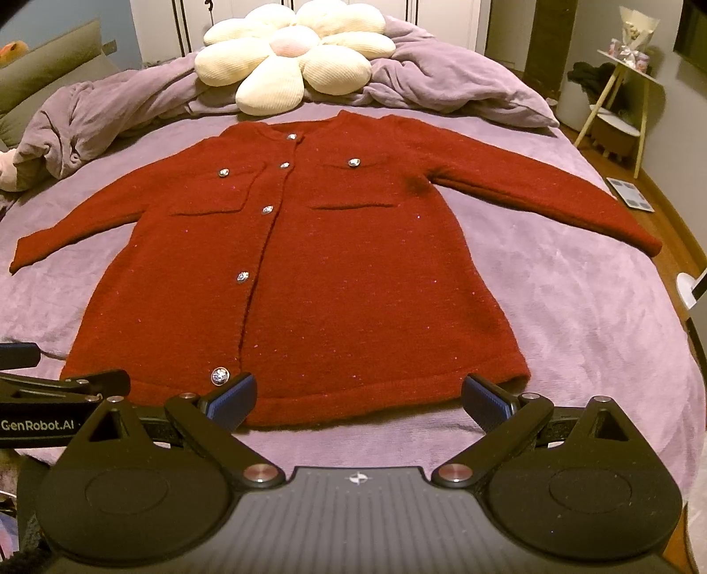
What is the depth value of the cream ribbed flower-shaped cushion at (x=292, y=57)? Answer: The depth is 675 millimeters.
What depth does the camera see the rumpled lilac duvet at (x=442, y=83) at? Answer: Roughly 590 millimeters.
Determine whether point (x=606, y=429) is positioned farther from the camera than point (x=446, y=402). Write 1 for yes and 0 for no. Answer: 0
What is the Euclidean distance between the cream ribbed flower-shaped cushion at (x=292, y=57) and the rumpled lilac duvet at (x=442, y=83)? Answer: 399 millimeters
Checking: how far is point (x=157, y=97) from my camera right now? Answer: It's about 644 millimeters away.
